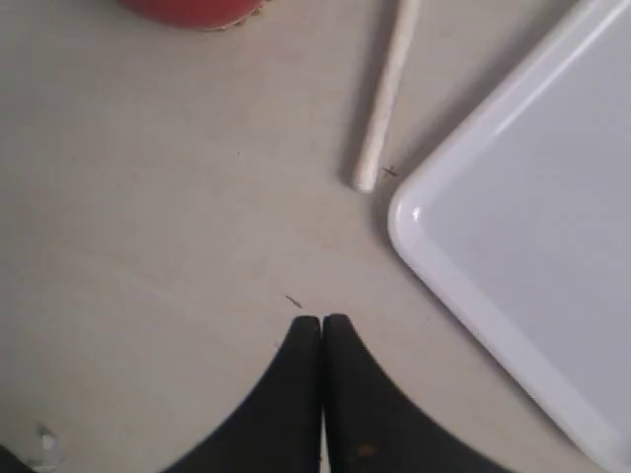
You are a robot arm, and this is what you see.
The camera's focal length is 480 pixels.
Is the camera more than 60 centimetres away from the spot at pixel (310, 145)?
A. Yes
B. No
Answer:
B
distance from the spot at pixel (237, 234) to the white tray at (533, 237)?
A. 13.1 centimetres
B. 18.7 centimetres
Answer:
B
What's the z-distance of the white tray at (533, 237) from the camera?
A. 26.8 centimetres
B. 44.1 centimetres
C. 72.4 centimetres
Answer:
A
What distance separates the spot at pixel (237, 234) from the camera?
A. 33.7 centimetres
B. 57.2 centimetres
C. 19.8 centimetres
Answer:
A
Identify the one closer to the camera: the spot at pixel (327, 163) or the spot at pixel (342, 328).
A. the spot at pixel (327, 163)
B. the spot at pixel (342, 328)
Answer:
B
